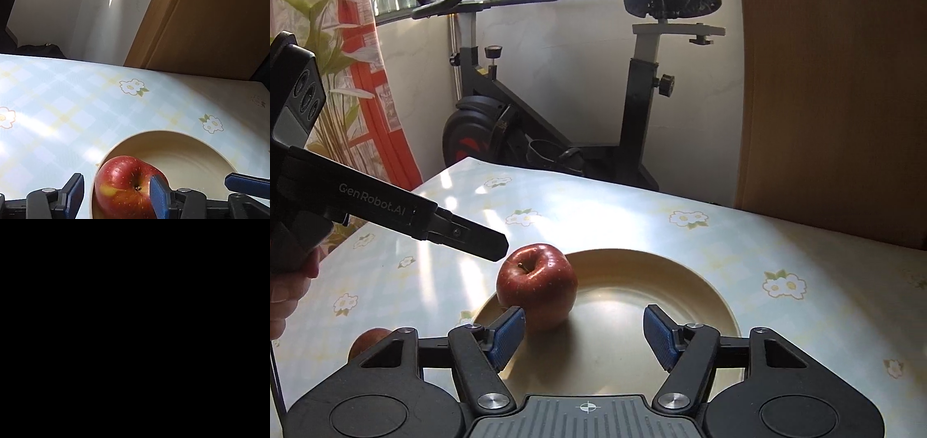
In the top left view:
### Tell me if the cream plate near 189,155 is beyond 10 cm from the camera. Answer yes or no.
yes

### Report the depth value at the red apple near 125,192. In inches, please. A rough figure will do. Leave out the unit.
7

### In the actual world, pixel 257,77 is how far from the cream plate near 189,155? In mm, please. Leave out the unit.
426

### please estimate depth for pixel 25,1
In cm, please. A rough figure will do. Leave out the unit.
83

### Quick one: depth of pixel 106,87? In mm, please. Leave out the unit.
356

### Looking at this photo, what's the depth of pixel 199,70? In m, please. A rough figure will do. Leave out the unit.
0.50

